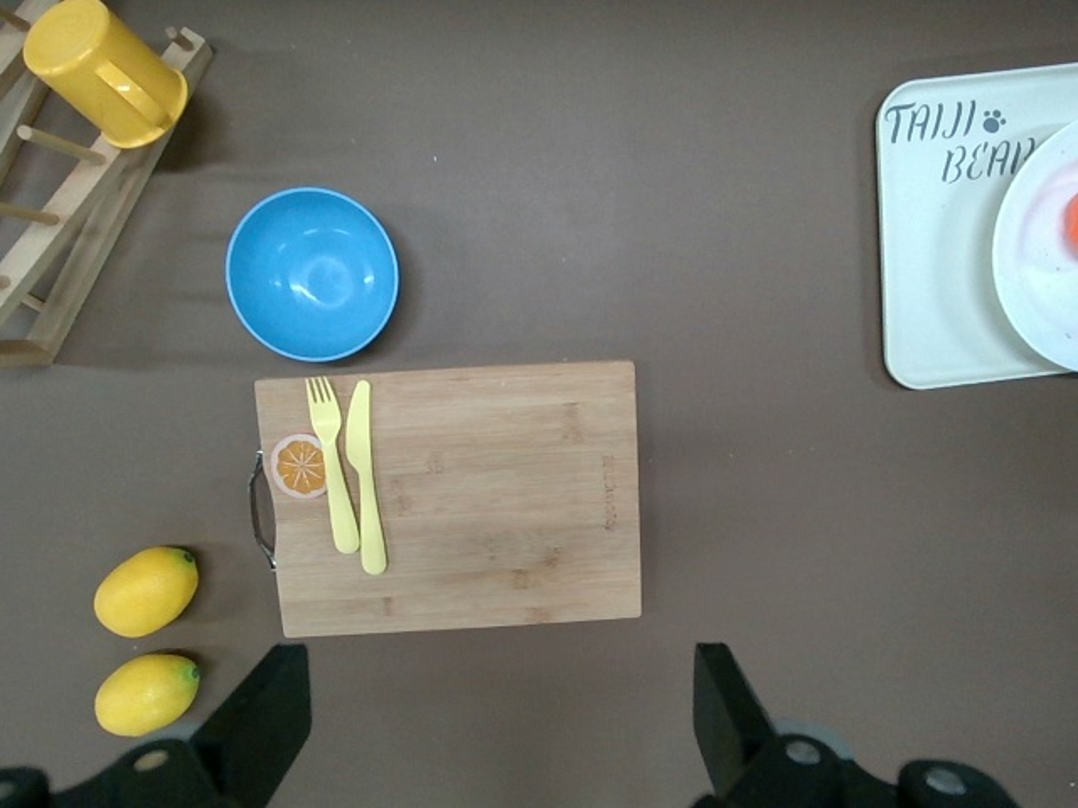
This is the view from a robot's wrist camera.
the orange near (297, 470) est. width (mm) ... 46
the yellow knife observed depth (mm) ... 566
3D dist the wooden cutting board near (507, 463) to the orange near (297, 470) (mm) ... 183
